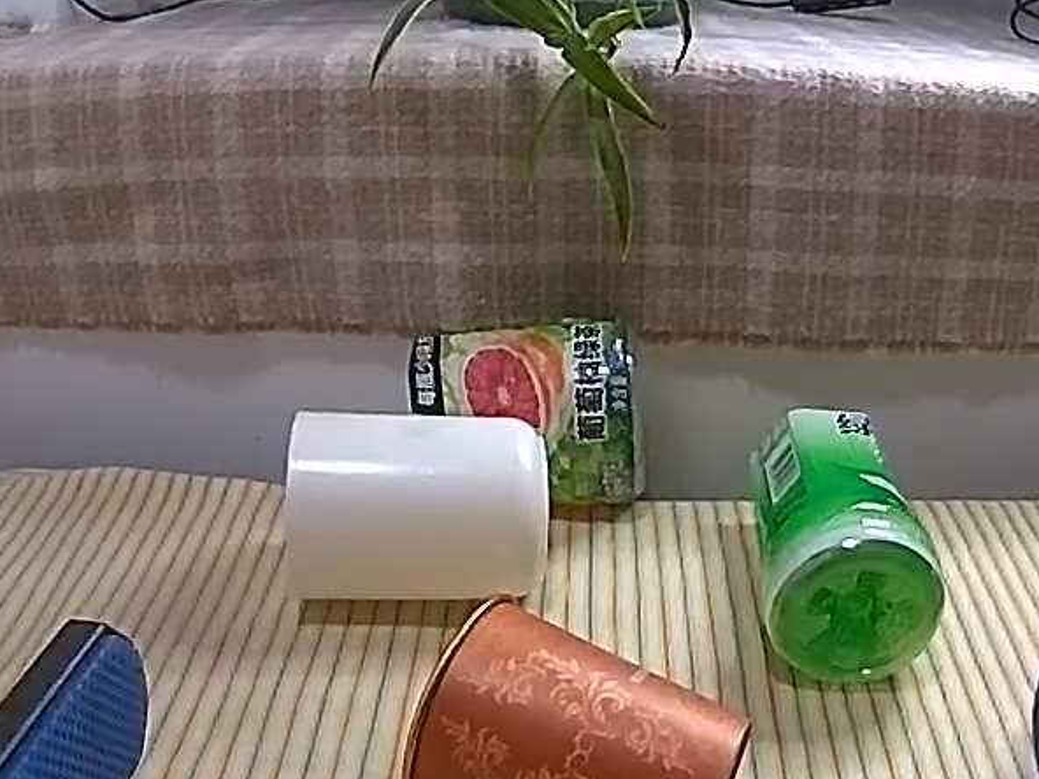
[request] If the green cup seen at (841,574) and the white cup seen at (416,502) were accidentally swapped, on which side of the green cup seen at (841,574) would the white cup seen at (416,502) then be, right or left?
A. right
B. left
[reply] A.
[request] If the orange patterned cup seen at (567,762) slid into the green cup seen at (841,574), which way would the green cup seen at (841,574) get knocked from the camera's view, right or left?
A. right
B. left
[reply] A.
